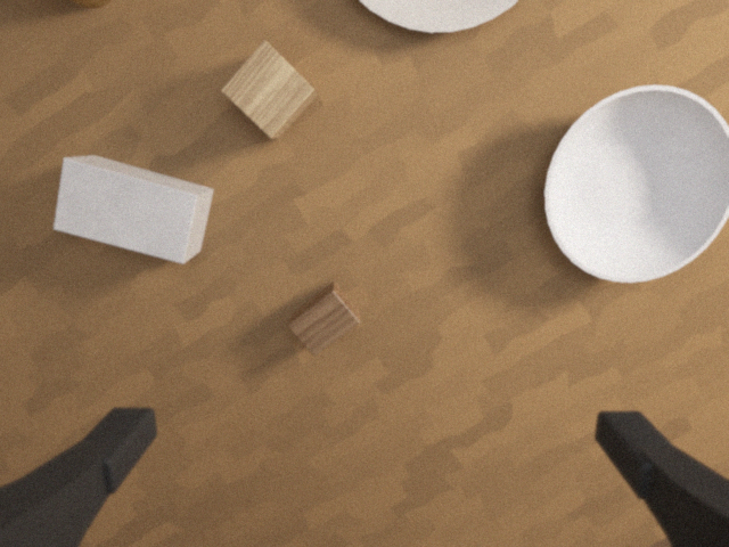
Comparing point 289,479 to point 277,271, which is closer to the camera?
point 277,271

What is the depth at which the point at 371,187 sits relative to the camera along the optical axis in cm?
40.5

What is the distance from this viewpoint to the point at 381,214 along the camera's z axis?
1.349ft

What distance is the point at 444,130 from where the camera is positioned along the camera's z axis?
15.58 inches

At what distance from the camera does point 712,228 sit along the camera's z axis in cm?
38.4

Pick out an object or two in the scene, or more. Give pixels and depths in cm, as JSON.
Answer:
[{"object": "block", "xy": [132, 207], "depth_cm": 35.9}, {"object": "cube", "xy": [269, 91], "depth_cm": 34.4}, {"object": "bowl", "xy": [639, 184], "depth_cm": 40.6}]

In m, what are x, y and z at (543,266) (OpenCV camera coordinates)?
(0.148, -0.006, 0.426)

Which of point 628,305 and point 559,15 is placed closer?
point 559,15

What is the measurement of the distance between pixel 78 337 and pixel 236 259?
15.0 cm

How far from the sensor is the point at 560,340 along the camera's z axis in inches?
17.44

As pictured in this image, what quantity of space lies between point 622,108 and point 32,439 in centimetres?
55.2

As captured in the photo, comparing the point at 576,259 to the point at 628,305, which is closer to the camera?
the point at 576,259

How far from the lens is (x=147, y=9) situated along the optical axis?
1.209ft

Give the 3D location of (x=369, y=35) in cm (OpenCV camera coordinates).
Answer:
(0.4, -17.3, 37.7)

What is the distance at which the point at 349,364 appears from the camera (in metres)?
0.44

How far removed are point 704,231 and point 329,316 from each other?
0.950 feet

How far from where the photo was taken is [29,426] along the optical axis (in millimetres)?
450

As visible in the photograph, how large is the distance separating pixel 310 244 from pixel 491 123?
16.9 centimetres
